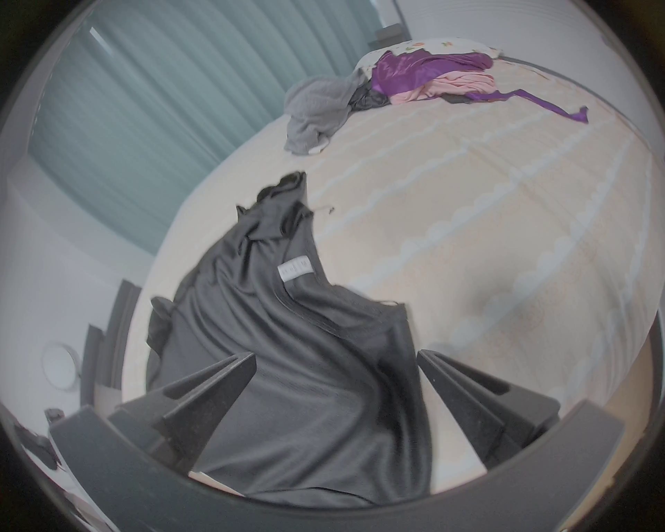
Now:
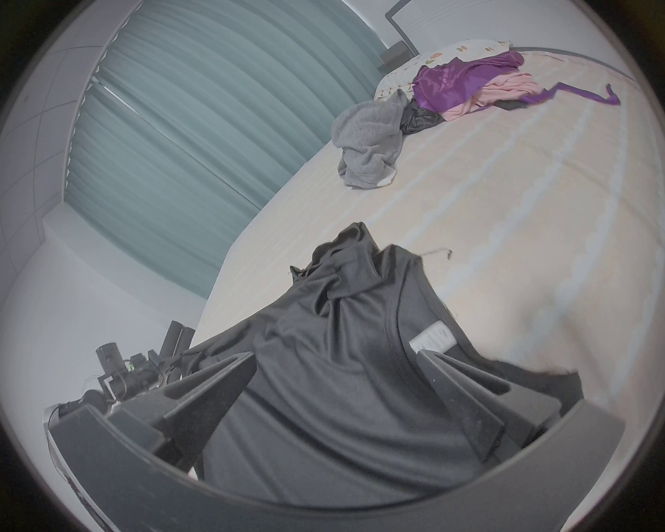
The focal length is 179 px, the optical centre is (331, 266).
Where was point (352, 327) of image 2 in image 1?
[256, 261]
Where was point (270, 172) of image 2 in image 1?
[234, 127]
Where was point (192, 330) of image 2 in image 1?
[140, 288]
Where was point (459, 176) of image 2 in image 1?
[369, 151]
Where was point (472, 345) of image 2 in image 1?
[325, 274]
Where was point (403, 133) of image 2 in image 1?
[351, 109]
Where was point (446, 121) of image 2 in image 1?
[391, 104]
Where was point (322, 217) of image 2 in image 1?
[262, 176]
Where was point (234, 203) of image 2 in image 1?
[193, 155]
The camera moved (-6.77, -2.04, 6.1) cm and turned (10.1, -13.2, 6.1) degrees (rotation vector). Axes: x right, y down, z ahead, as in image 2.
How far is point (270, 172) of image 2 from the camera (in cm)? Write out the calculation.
Match in image 1: (234, 127)
Lens distortion: too large to triangulate
Estimated depth ≈ 133.3 cm
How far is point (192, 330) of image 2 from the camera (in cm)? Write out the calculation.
Match in image 1: (140, 288)
Lens distortion: too large to triangulate
Estimated depth ≈ 182.1 cm
